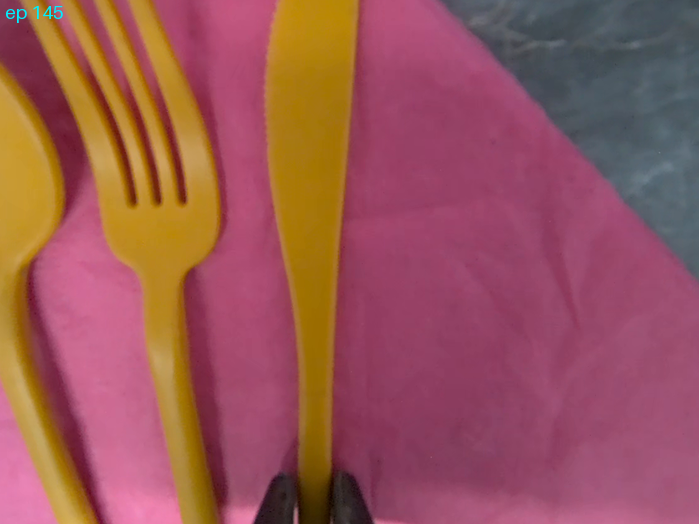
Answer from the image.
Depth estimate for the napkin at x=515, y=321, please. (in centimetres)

About 8.2 cm.

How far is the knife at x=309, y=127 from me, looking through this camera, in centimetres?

About 6.8 cm.

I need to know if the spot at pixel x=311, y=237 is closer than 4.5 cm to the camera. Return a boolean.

False

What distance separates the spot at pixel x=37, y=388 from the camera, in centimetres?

About 8.3 cm.

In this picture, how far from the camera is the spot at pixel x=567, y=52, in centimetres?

About 7.1 cm.

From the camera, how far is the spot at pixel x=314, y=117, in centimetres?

About 6.7 cm.

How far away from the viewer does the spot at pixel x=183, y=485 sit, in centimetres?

About 8.9 cm.

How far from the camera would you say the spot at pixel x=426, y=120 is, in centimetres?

About 7.1 cm.

